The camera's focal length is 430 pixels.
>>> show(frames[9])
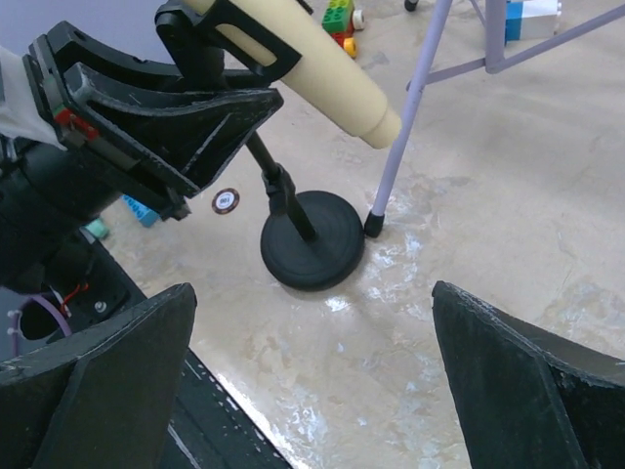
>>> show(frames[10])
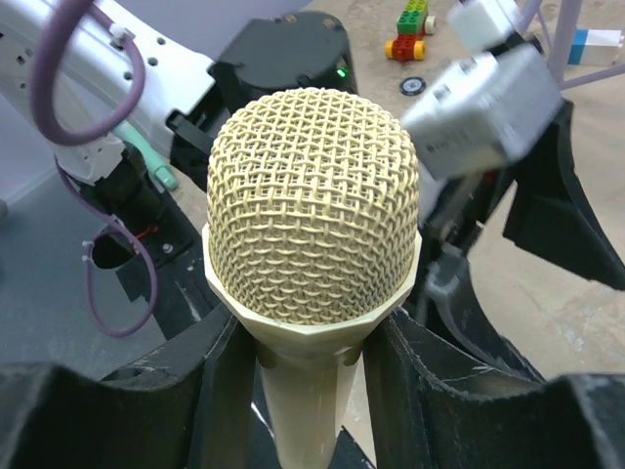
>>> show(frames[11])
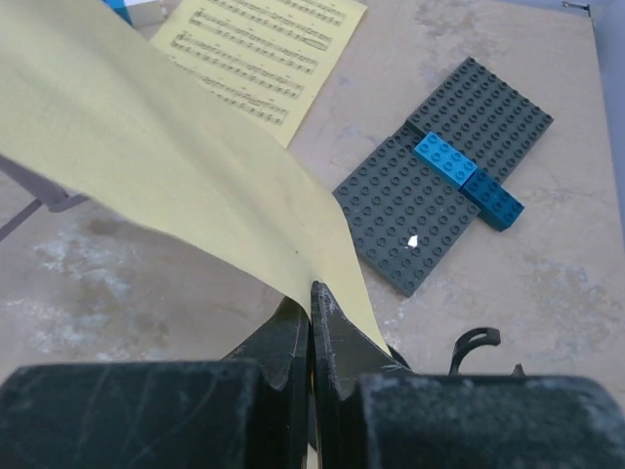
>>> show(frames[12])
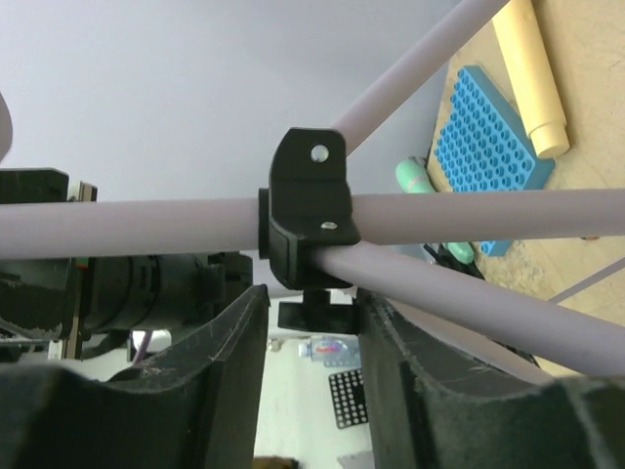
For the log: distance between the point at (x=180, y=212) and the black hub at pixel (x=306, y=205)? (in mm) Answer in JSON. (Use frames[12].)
{"result_mm": 41}

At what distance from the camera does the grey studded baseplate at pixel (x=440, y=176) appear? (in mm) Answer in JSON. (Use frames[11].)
{"result_mm": 454}

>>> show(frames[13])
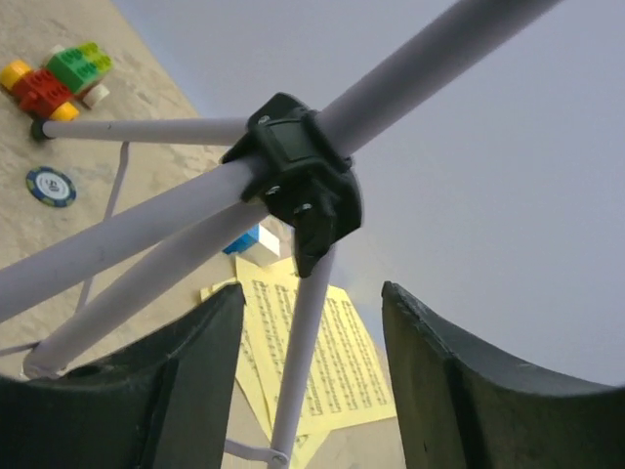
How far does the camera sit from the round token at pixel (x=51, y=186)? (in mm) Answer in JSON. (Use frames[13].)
{"result_mm": 357}

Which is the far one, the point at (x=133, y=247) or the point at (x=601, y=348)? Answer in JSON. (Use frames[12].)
{"result": "point at (x=133, y=247)"}

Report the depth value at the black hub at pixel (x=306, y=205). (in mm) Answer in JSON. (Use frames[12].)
{"result_mm": 127}

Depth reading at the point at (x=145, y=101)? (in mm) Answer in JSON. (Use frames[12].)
{"result_mm": 621}

